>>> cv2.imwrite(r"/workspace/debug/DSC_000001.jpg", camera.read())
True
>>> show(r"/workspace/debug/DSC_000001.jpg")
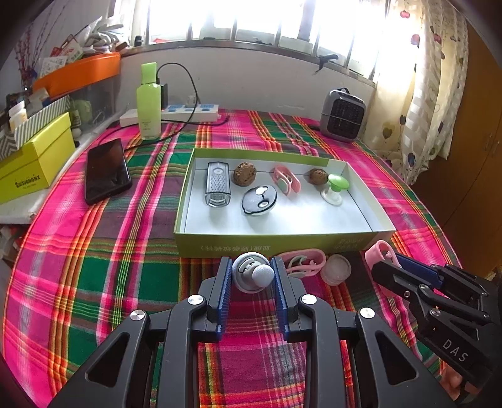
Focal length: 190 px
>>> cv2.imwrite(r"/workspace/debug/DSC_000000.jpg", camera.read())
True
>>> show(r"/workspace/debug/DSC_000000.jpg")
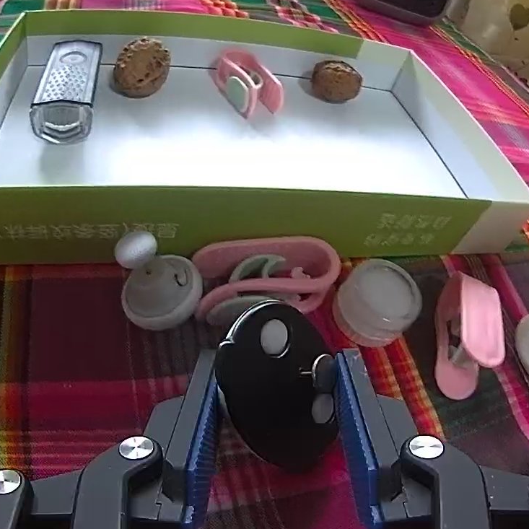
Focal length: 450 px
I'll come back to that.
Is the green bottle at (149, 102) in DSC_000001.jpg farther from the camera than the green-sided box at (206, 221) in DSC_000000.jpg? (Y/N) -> Y
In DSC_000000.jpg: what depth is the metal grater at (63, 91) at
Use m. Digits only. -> 0.162
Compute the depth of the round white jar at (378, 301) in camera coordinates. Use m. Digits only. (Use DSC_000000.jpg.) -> 0.144
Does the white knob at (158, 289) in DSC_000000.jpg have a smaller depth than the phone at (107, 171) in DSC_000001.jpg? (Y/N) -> Y
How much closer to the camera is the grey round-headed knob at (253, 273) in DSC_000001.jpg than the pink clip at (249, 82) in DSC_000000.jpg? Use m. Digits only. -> 0.113
